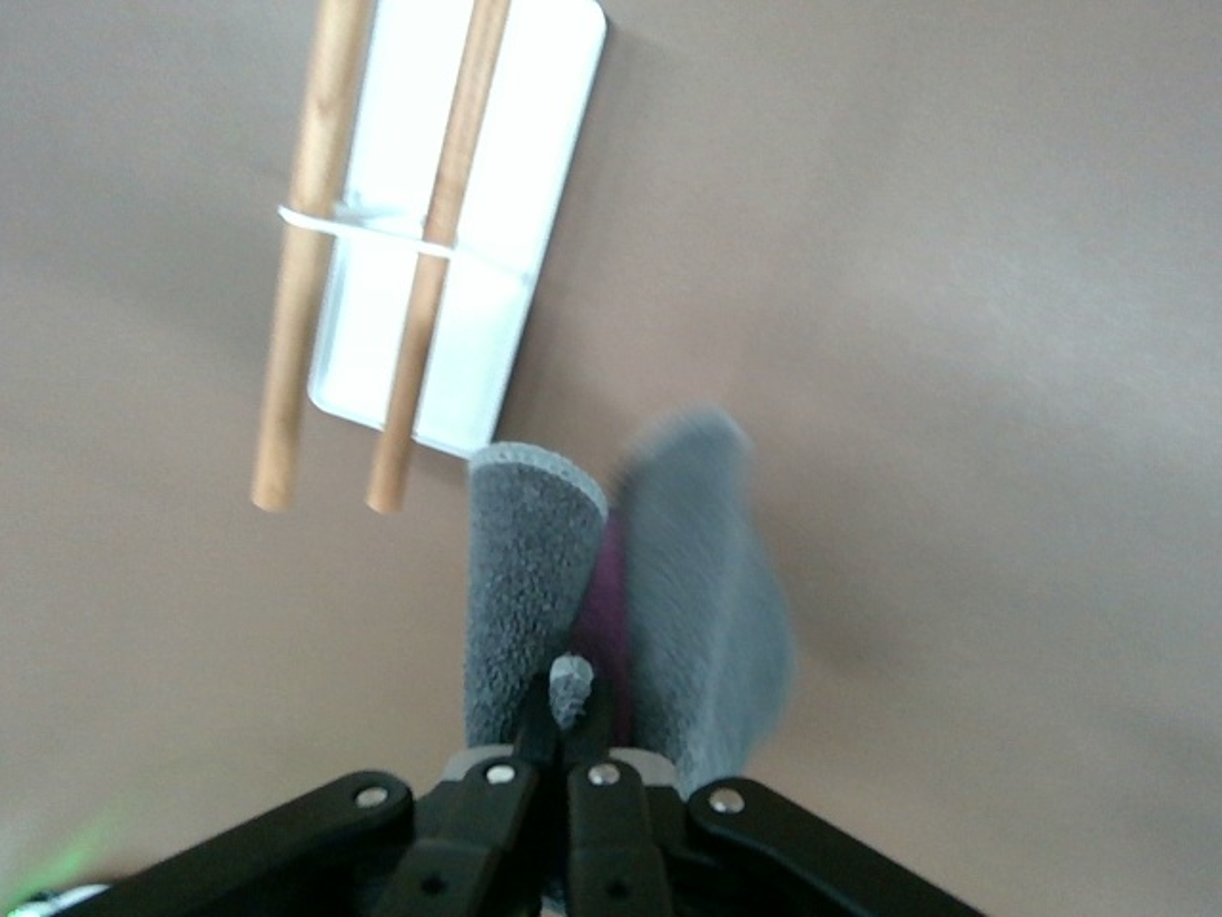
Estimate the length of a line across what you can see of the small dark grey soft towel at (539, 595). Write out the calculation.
Real size ≈ 3.2 cm
Opposite edges: (468, 594), (581, 597)
Apparent size = √((581 - 468)² + (597 - 594)²) = 113 px
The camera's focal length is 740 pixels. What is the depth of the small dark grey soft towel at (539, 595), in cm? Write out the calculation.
Depth = focal length × real size / apparent size = 740 × 3.2 / 113 = 21.0 cm
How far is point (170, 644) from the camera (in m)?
0.492
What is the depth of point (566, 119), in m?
0.363
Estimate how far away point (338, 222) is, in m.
0.277
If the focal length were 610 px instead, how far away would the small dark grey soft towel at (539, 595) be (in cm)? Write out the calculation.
Depth = focal length × real size / apparent size = 610 × 3.2 / 113 = 17.3 cm
